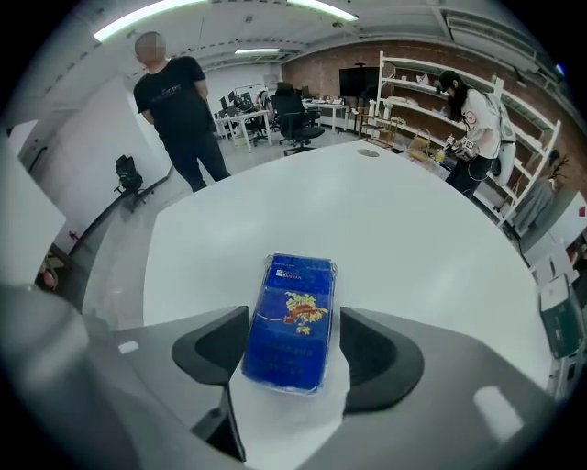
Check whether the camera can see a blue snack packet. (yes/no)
yes
